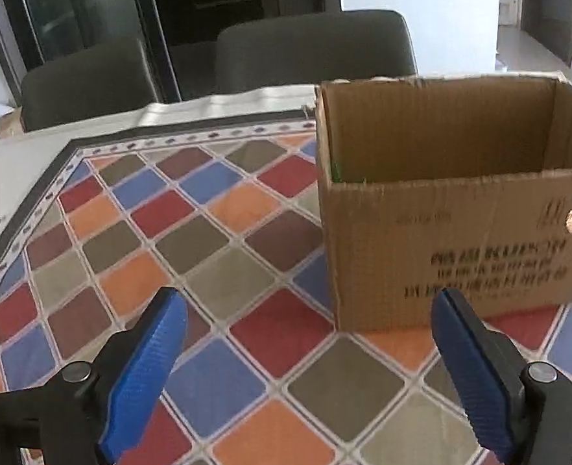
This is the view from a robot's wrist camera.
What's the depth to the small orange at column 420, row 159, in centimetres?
not in frame
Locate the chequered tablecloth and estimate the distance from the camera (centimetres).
column 197, row 241, 41.6 cm
